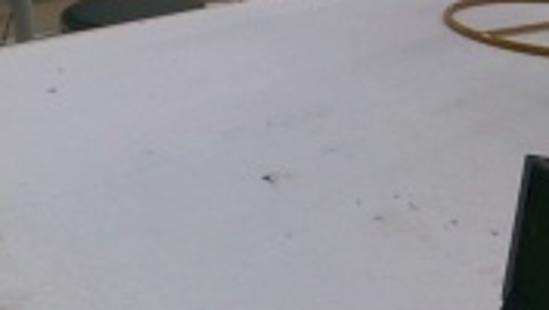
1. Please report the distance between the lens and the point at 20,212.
253 mm.
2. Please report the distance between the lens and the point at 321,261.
236 mm.
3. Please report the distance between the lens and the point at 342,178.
291 mm.
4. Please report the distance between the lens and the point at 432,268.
236 mm.
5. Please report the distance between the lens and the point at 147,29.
485 mm.
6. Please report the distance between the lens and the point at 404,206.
272 mm.
